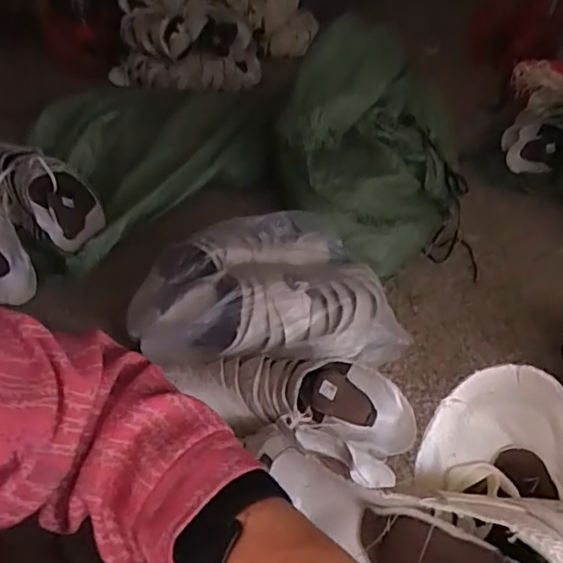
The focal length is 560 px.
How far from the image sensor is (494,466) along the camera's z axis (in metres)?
0.34

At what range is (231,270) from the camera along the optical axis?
98.8cm

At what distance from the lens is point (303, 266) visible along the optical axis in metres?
0.99

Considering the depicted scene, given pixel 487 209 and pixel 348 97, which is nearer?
pixel 348 97

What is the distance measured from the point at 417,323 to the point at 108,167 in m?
0.75

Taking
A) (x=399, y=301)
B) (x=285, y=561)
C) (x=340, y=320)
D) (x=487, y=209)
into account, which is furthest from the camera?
(x=487, y=209)

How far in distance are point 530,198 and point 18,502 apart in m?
1.44

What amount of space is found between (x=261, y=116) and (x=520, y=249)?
2.275 feet

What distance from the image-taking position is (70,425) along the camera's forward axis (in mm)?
289

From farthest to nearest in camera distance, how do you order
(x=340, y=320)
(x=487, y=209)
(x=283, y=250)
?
(x=487, y=209)
(x=283, y=250)
(x=340, y=320)

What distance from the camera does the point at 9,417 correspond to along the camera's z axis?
0.853 feet

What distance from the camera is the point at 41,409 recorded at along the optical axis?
27.2 centimetres

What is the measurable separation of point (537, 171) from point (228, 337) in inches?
40.74

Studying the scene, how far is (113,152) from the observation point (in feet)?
4.01

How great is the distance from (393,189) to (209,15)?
0.67m

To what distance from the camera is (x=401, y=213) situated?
3.682ft

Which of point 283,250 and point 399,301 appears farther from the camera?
point 399,301

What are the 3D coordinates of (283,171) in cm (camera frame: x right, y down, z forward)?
(0.3, -23.2, 118.1)

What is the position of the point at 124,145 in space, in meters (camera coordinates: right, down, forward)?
(-0.336, -0.292, 1.203)

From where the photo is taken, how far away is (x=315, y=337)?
0.92 meters

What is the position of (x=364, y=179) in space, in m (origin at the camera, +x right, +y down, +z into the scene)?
(0.162, -0.198, 1.089)

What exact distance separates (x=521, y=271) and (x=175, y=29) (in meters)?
0.97

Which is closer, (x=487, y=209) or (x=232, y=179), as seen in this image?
(x=232, y=179)
